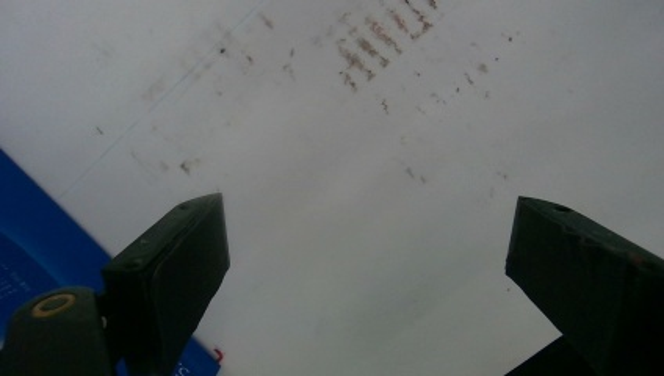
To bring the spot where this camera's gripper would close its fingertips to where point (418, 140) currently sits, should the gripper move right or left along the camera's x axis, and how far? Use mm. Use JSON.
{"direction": "right", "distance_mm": 45}

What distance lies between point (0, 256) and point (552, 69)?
32.2 centimetres

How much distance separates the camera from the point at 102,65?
20.6 cm

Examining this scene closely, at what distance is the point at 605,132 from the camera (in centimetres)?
21.3

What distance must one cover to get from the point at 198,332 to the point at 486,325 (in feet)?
0.669

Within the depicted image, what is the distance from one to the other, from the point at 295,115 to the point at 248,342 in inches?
6.38

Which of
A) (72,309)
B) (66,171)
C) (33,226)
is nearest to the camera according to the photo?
(72,309)

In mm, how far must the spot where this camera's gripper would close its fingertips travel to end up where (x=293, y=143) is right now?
112

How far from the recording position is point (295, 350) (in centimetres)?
24.2

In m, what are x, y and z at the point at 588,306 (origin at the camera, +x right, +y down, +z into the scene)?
(0.047, 0.022, 0.062)

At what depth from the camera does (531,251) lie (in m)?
0.078

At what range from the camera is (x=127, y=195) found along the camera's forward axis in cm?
22.1

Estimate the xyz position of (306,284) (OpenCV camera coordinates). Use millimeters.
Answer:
(-18, 66, 233)

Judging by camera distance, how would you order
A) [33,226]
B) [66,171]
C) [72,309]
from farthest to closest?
[66,171] > [33,226] > [72,309]

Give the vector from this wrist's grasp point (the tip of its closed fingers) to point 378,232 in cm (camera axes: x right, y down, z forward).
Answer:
(2.1, 2.2, 11.2)

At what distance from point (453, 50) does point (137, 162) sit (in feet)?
0.687

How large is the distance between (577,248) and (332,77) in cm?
17.0

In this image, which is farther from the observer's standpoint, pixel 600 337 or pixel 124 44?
pixel 124 44

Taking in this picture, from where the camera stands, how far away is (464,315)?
9.33 inches

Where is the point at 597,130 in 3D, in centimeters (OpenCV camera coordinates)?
(16.7, -3.6, 21.2)

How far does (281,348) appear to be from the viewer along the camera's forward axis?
24.2 cm

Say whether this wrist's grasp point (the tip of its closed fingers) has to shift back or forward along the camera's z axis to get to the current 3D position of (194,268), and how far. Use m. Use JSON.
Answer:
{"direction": "back", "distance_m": 0.035}

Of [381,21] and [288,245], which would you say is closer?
[381,21]

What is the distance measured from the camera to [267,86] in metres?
0.208

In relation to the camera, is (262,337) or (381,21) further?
(262,337)

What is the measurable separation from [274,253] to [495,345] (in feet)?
0.559

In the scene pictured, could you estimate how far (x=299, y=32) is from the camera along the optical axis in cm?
20.2
